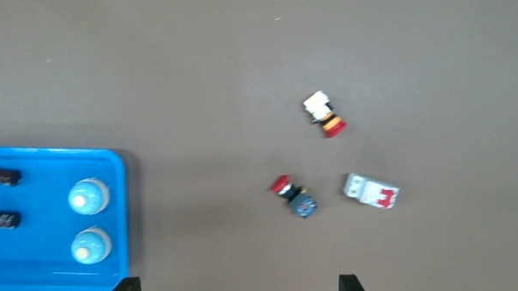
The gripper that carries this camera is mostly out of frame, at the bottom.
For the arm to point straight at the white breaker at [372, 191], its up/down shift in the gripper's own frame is 32 mm down.
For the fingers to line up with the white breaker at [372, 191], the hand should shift 189 mm right.
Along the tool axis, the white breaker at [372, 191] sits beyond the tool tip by 364 mm.
